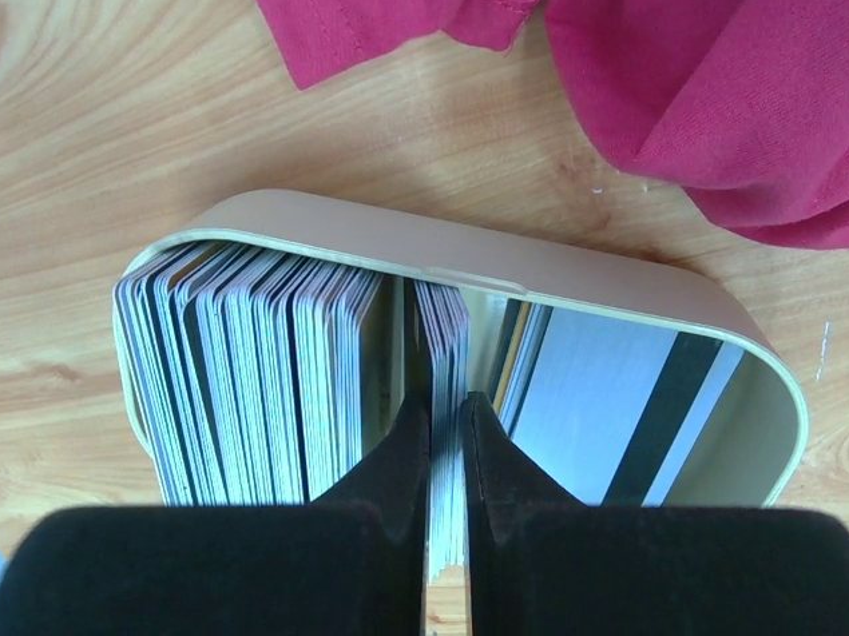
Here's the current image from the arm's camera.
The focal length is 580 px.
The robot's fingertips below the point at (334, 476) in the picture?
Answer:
no
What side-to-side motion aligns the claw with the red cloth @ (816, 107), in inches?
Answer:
2.3 right
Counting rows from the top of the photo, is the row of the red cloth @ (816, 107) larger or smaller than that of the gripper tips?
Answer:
smaller
